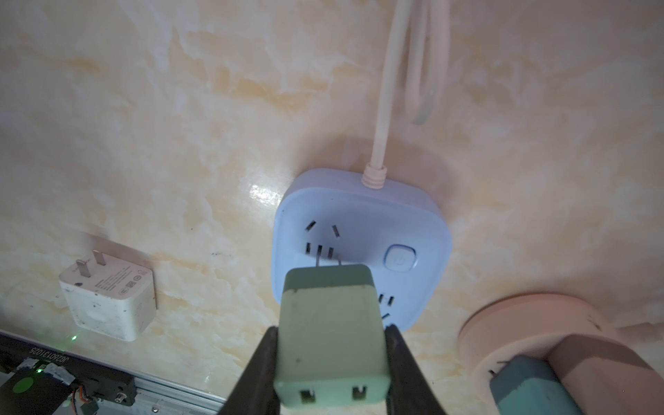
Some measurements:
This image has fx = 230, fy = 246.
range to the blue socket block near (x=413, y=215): 11.4 centimeters
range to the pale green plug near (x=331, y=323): 8.6 centimeters
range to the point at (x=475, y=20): 10.0 centimeters
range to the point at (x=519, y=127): 11.8 centimeters
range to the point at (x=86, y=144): 15.1 centimeters
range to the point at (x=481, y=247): 15.3 centimeters
